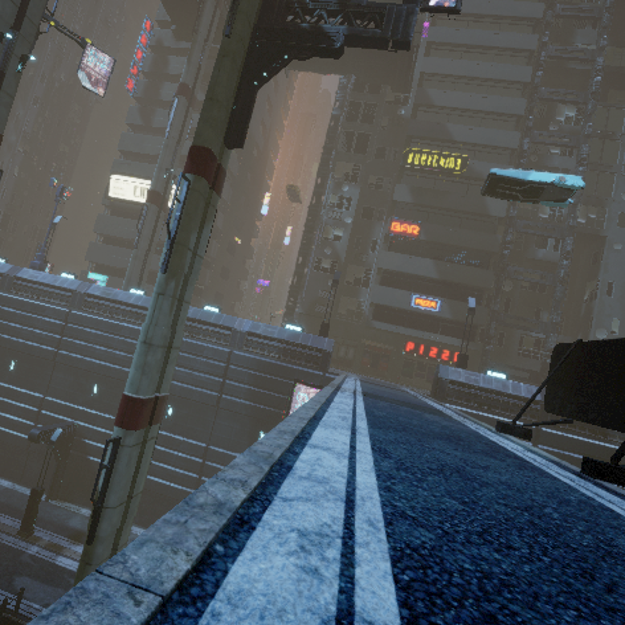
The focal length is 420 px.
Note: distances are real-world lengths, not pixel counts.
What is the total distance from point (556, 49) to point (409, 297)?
25.6m

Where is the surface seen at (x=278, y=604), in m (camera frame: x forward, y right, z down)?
(1.63, -0.13, 1.09)

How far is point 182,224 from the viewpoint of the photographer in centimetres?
1437

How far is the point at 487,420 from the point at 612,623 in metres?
24.3

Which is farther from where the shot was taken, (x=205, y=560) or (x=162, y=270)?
(x=162, y=270)

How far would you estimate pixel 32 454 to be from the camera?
27.3m

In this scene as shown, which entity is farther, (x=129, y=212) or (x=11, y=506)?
(x=129, y=212)

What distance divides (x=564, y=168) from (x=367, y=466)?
42799mm

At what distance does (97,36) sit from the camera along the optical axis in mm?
55224

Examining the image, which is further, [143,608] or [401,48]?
[401,48]

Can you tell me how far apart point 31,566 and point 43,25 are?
5812cm

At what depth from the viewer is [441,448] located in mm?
6564

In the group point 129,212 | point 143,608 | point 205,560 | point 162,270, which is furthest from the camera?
point 129,212

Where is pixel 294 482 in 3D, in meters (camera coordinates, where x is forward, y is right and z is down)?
(3.20, -0.14, 1.26)

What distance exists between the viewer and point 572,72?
39822mm

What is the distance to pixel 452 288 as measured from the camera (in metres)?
35.5

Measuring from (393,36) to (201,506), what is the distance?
17781 mm

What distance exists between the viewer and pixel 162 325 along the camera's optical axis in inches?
560

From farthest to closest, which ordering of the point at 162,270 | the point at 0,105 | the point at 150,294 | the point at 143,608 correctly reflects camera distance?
the point at 150,294, the point at 0,105, the point at 162,270, the point at 143,608

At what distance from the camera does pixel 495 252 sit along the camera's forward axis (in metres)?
35.2

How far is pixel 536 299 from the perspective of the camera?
38843mm

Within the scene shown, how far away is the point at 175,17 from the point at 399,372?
39.6 metres

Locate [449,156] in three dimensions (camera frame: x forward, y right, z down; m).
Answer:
(36.21, 11.40, -13.15)
